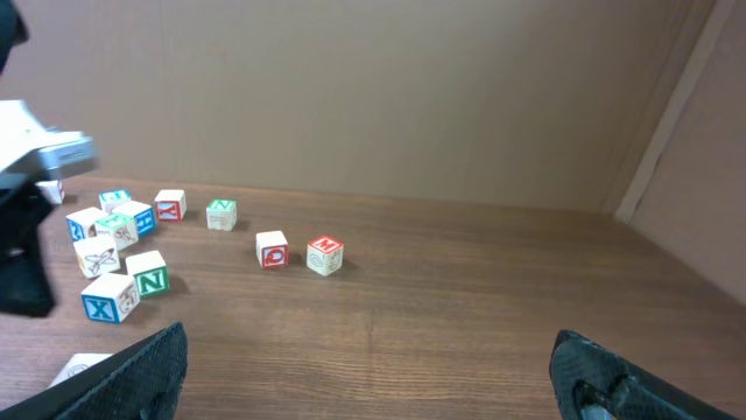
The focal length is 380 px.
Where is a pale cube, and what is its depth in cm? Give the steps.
Position in the image: (110, 295)
Edges: (110, 273), (110, 322)
Size in pixels = 322 - 273 = 49 px
Physical size ≈ 4.3 cm
Depth = focal length * physical size / size in pixels = 380 * 4.3 / 49 = 33.3 cm
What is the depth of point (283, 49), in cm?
53.3
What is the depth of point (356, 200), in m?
0.623
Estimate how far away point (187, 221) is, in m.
0.498
